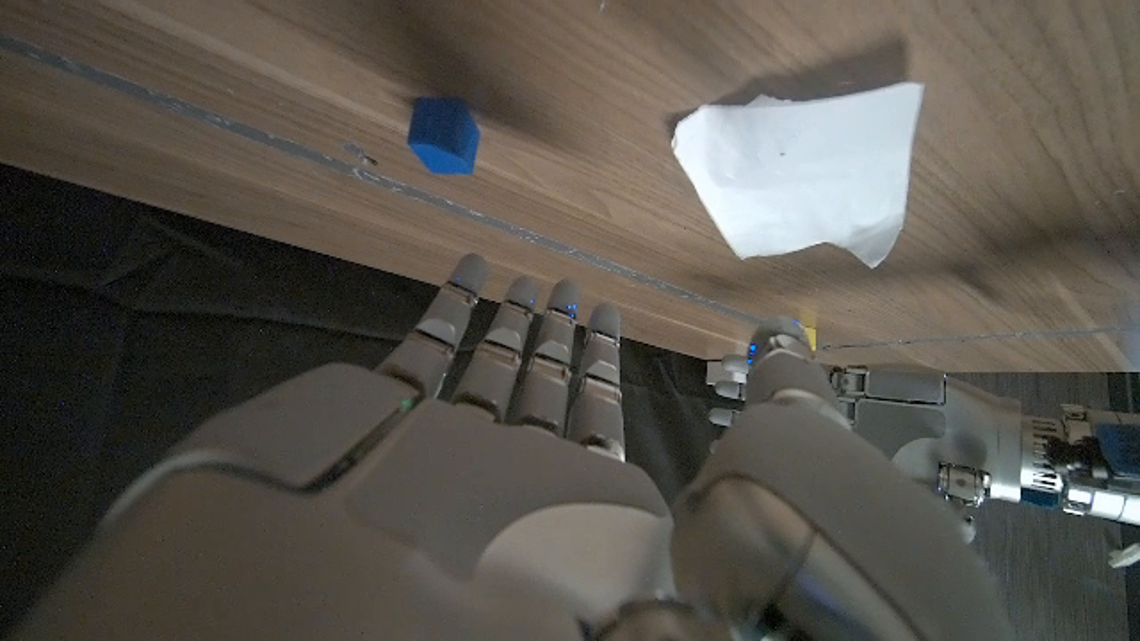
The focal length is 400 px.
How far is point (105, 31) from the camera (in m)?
0.191
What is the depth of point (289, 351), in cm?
48.1
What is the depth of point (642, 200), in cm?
26.9
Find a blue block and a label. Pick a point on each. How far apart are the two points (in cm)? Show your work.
Blue block: at (446, 132), depth: about 19.8 cm
Label: at (806, 168), depth: about 20.4 cm
Difference in the image plane: about 18.4 cm
Depth difference = 20.4 - 19.8 = 0.6 cm
Total distance = sqrt(difference in the image plane^2 + depth difference^2) = sqrt(18.4^2 + 0.6^2) = 18.4 cm
